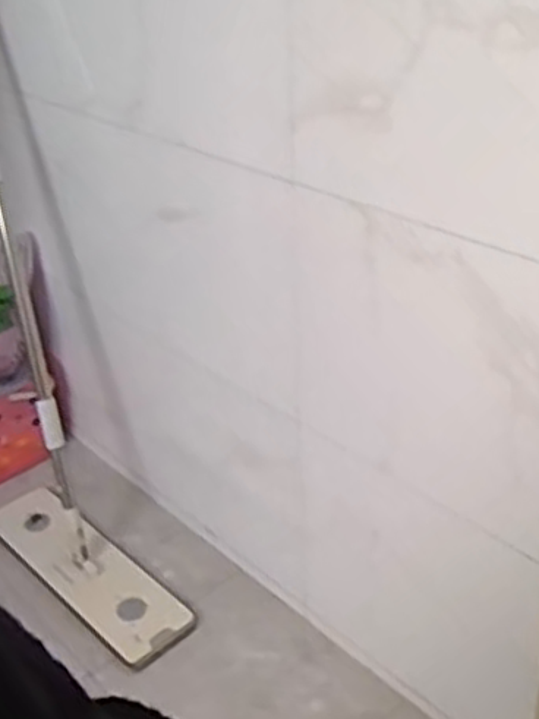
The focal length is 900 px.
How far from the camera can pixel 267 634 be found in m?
1.167

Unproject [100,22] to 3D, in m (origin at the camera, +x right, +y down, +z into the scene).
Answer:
(-0.206, -0.412, 1.066)

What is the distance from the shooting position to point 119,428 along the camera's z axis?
141.5 cm

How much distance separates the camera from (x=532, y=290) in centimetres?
74.3

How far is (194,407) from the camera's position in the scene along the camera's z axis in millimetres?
1246

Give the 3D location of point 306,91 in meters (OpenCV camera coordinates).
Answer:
(0.034, -0.247, 0.817)

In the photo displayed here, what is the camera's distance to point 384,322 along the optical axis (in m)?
0.901

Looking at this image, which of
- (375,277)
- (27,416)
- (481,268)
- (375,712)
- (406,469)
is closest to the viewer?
(481,268)

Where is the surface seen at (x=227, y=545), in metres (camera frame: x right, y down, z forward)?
(-0.061, 0.266, 1.321)

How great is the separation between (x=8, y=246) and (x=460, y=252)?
70.9 cm

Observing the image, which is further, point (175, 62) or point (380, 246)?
point (175, 62)

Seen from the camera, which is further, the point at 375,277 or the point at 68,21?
the point at 68,21

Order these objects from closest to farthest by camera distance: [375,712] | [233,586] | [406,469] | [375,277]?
[375,277] → [406,469] → [375,712] → [233,586]

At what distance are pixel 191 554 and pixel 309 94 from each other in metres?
0.711

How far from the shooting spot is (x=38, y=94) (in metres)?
1.138

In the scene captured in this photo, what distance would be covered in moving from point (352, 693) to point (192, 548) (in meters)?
0.311

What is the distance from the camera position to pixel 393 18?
70.5cm

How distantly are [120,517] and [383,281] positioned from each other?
2.103 feet

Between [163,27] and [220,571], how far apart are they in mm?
717

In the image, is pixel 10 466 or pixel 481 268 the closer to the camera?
pixel 481 268

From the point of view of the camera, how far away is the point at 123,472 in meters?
1.444

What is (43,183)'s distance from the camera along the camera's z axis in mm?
1214

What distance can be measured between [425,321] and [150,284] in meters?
0.431
